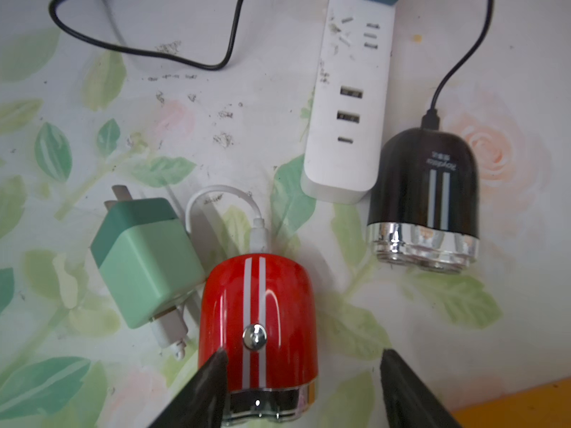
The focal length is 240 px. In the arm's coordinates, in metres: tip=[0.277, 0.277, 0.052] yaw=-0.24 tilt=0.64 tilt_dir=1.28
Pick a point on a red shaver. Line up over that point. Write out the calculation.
Red shaver: pixel (257, 304)
Spot straight below the gripper: (305, 356)
Gap right in the image ~ -0.021 m
Gap up in the image ~ 0.020 m
Image right, in the arm's axes = (cos(yaw), sin(yaw)) = (cos(-0.24), sin(-0.24)) = (0.971, -0.238)
Image up, in the arm's axes = (-sin(yaw), cos(yaw)) = (0.238, 0.971)
Move = gap right * image right + gap up * image up = -0.021 * (0.971, -0.238) + 0.020 * (0.238, 0.971) = (-0.016, 0.024) m
Goal = tip + move = (0.277, 0.277) + (-0.016, 0.024) = (0.261, 0.301) m
Length of the move = sqrt((-0.016)**2 + 0.024**2) = 0.029 m
Already lined up (within 0.02 m)? 0.029 >= 0.02, so no
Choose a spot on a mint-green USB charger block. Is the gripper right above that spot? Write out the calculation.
Mint-green USB charger block: pixel (142, 250)
Spot straight below the gripper: (305, 356)
Gap right in the image ~ -0.072 m
Gap up in the image ~ 0.040 m
Image right, in the arm's axes = (cos(yaw), sin(yaw)) = (cos(-0.24), sin(-0.24)) = (0.971, -0.238)
Image up, in the arm's axes = (-sin(yaw), cos(yaw)) = (0.238, 0.971)
Move = gap right * image right + gap up * image up = -0.072 * (0.971, -0.238) + 0.040 * (0.238, 0.971) = (-0.060, 0.056) m
Goal = tip + move = (0.277, 0.277) + (-0.060, 0.056) = (0.217, 0.333) m
Length of the move = sqrt((-0.060)**2 + 0.056**2) = 0.082 m
Lined up (within 0.02 m)? 0.082 >= 0.02, so no
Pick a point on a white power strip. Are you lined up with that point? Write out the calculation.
White power strip: pixel (347, 116)
Spot straight below the gripper: (305, 356)
Gap right in the image ~ 0.022 m
Gap up in the image ~ 0.110 m
Image right, in the arm's axes = (cos(yaw), sin(yaw)) = (cos(-0.24), sin(-0.24)) = (0.971, -0.238)
Image up, in the arm's axes = (-sin(yaw), cos(yaw)) = (0.238, 0.971)
Move = gap right * image right + gap up * image up = 0.022 * (0.971, -0.238) + 0.110 * (0.238, 0.971) = (0.048, 0.102) m
Goal = tip + move = (0.277, 0.277) + (0.048, 0.102) = (0.325, 0.379) m
Length of the move = sqrt(0.048**2 + 0.102**2) = 0.113 m
Lined up (within 0.02 m)? 0.113 >= 0.02, so no
